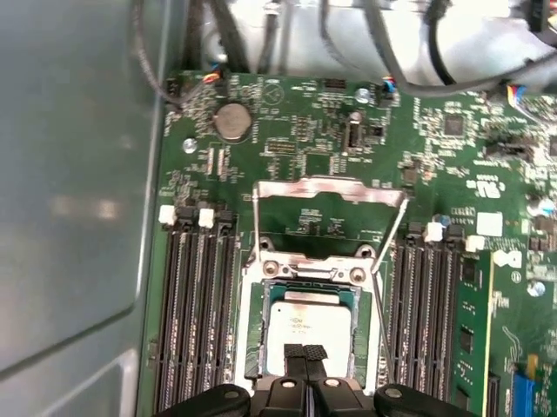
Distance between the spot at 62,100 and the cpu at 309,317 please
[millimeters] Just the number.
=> 143
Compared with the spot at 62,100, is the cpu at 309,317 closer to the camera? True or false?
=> False.
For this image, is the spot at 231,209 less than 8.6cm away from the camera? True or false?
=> False.
